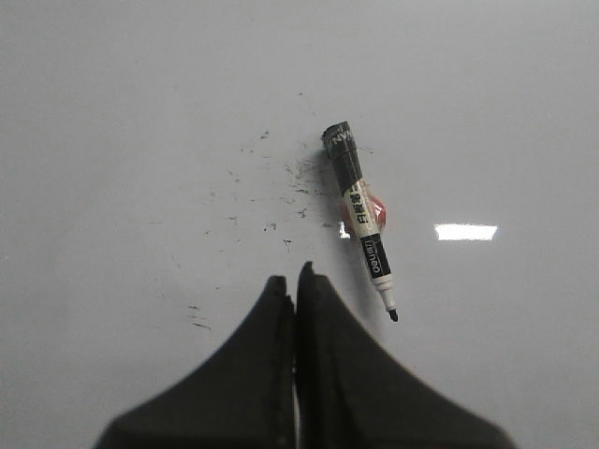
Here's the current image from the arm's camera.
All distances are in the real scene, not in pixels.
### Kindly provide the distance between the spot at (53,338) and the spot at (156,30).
9.4 inches

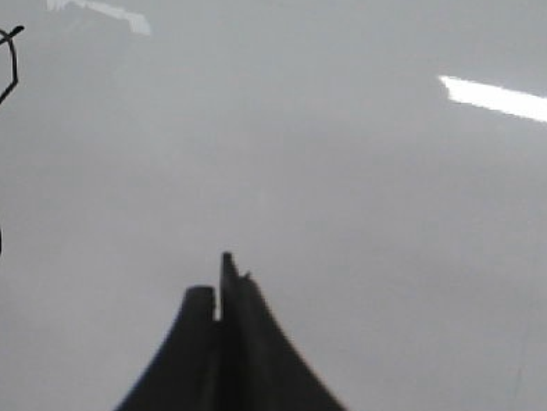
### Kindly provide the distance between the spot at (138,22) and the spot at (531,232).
9.1 inches

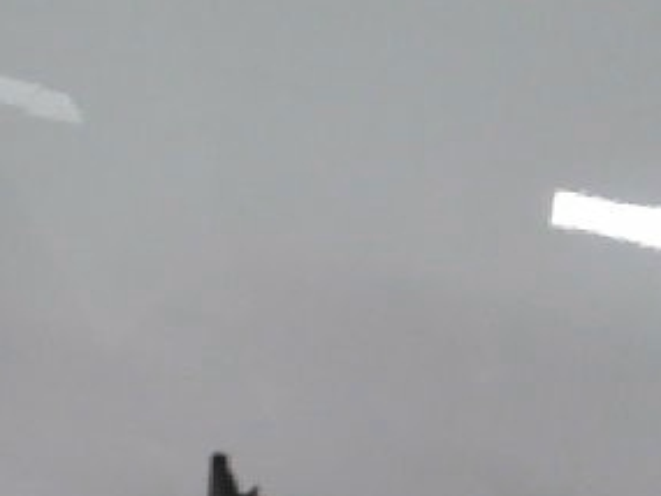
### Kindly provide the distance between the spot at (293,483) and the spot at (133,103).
5.4 inches

